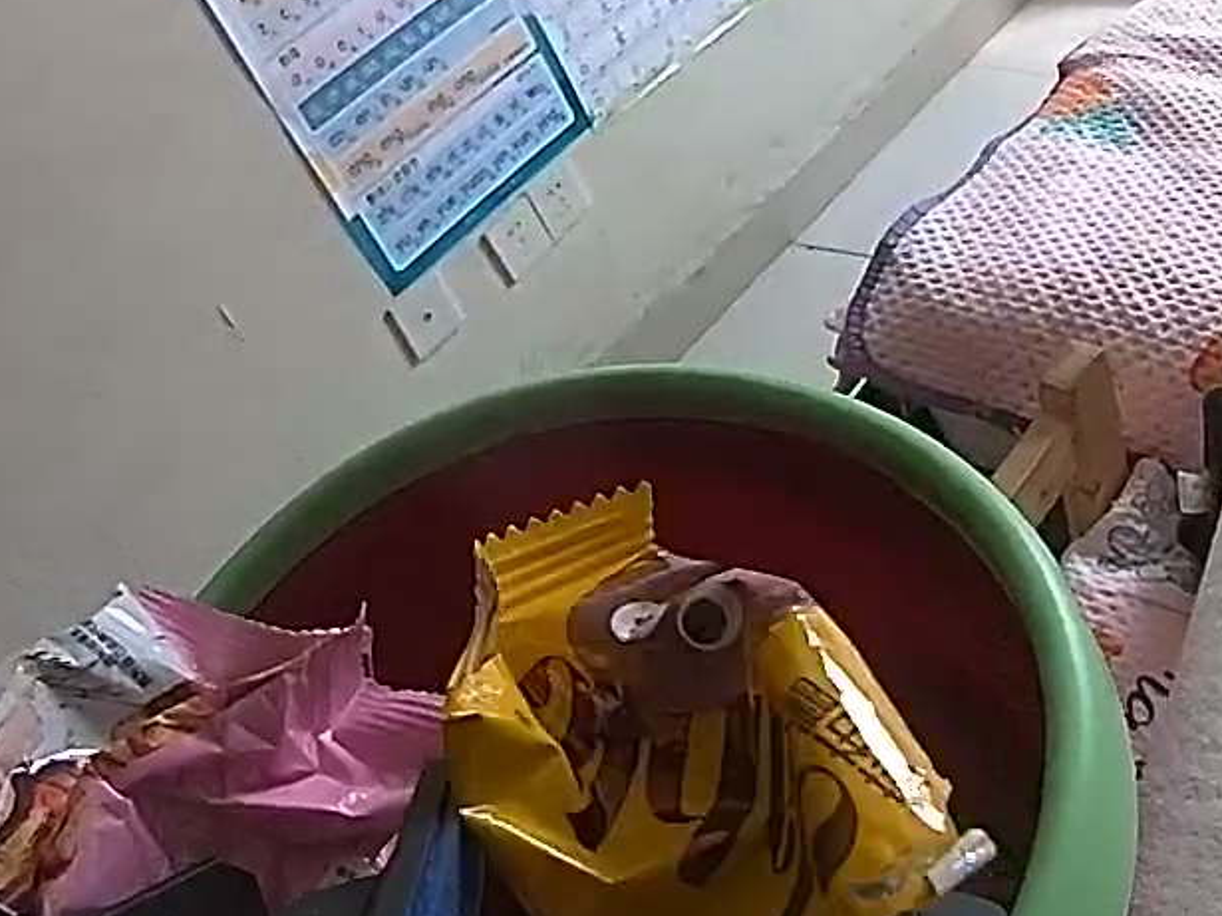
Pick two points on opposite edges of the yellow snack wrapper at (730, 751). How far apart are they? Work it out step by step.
Physical span ≈ 3.7 cm
Edge pixels: (522, 903), (858, 658)
Span in pixels = √((858 - 522)² + (903 - 658)²) = 416 px
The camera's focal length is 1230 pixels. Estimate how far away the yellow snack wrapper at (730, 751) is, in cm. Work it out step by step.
Depth = focal length · physical span / span in pixels = 1230 · 3.7 / 416 = 10.9 cm
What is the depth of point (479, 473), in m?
0.32
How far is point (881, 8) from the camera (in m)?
2.04
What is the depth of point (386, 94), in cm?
146.5
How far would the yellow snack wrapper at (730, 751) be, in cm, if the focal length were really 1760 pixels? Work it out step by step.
Depth = focal length · physical span / span in pixels = 1760 · 3.7 / 416 = 15.7 cm
